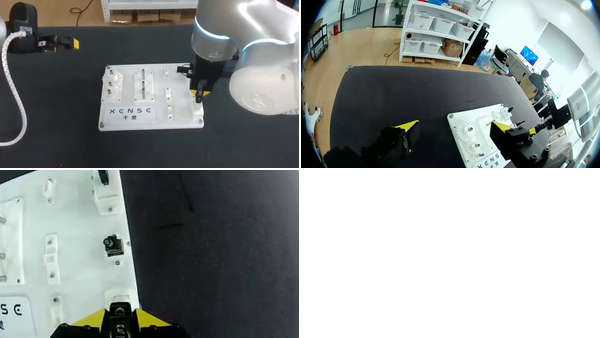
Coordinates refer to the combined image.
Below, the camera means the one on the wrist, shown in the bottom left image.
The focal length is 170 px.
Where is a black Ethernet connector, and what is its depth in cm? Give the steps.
Pixel: (114, 244)
Edge pixels: (111, 235), (115, 255)
Size in the image = √((115 − 111)² + (255 − 235)²) = 20 px
True size ≈ 2.1 cm
Depth = focal length × true size / size in the image = 170 × 2.1 / 20 = 17.9 cm
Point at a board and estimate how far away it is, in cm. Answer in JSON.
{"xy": [82, 223], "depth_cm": 19.2}
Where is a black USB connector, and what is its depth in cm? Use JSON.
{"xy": [99, 170], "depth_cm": 15.3}
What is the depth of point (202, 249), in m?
0.195
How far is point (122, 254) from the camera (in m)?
0.172
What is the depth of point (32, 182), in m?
0.203
